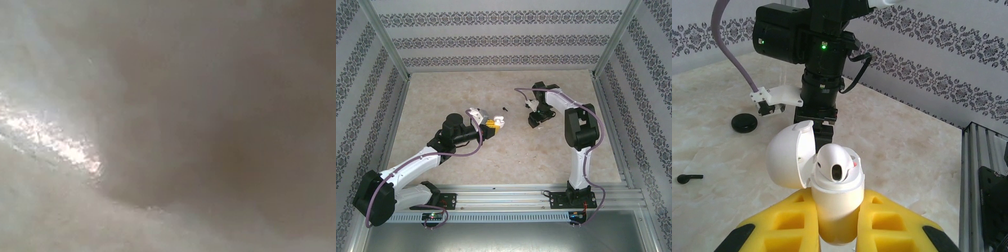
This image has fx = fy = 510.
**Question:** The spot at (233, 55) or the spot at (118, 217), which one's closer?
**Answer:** spot at (233, 55)

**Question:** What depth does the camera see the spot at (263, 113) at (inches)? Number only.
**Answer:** 3.8

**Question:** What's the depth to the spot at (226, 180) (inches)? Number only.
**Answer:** 4.1

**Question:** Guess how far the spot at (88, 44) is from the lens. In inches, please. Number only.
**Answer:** 3.8

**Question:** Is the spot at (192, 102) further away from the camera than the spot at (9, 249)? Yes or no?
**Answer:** No

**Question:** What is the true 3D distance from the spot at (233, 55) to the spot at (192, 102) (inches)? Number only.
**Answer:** 0.5

